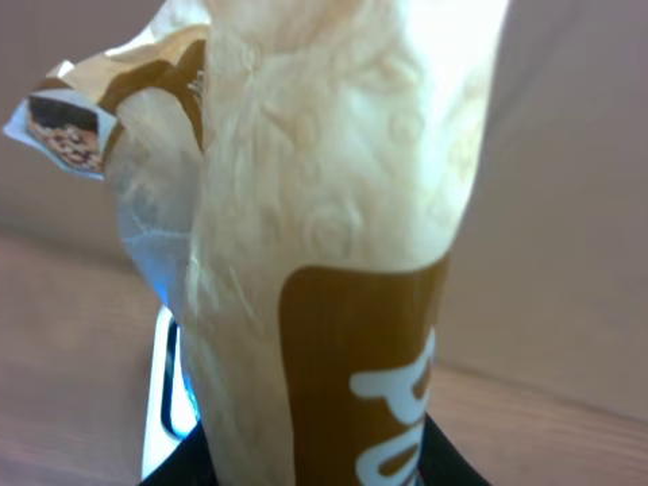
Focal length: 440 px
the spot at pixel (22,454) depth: 11.0 in
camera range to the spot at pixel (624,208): 10.4 in
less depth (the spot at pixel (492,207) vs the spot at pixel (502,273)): the spot at pixel (492,207)
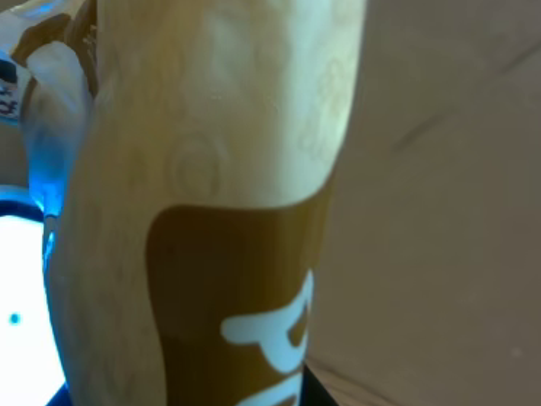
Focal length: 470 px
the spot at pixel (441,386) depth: 15.6 in
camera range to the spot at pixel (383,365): 15.1 in
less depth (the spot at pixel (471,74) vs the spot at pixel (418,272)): the spot at pixel (471,74)
